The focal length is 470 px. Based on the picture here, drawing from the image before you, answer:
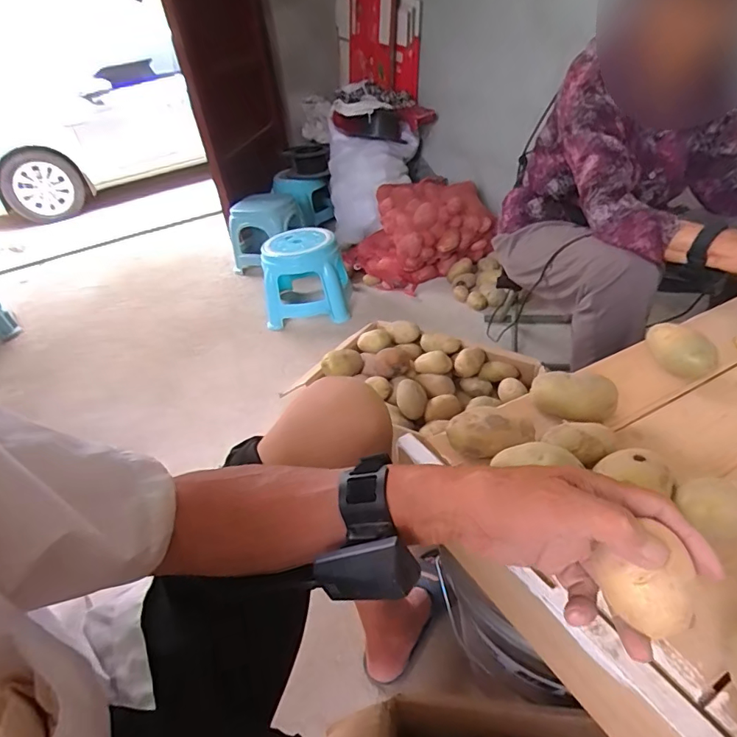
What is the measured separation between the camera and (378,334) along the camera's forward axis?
99.0cm

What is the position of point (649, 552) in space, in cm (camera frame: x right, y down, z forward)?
(15.6, 10.3, 26.0)

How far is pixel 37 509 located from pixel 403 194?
5.441 ft

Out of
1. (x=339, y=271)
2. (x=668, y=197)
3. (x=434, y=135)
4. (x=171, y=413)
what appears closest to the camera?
(x=668, y=197)

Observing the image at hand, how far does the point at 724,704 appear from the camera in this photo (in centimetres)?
29.9

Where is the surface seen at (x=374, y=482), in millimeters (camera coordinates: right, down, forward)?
(4, 81, 331)

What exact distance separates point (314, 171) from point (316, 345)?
102.8 centimetres

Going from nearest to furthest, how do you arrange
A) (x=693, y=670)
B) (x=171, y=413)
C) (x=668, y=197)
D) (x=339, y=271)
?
(x=693, y=670)
(x=668, y=197)
(x=171, y=413)
(x=339, y=271)

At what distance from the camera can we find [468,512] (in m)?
0.302

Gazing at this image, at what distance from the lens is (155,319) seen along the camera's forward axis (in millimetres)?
1707

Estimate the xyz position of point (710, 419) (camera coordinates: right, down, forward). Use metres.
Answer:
(0.378, 0.056, 0.518)

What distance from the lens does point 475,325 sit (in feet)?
4.881

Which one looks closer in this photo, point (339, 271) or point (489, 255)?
point (339, 271)

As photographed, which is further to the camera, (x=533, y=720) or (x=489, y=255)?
(x=489, y=255)

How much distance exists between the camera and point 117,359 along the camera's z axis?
167.9cm

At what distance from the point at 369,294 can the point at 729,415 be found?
1.299m

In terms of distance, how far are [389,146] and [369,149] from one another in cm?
8.8

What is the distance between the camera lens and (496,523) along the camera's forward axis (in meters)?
0.296

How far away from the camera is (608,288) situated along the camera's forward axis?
77.9cm

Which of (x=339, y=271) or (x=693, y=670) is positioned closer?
(x=693, y=670)

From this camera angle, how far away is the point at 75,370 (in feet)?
5.563

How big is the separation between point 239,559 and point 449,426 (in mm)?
232

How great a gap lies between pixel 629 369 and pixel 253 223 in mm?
1592
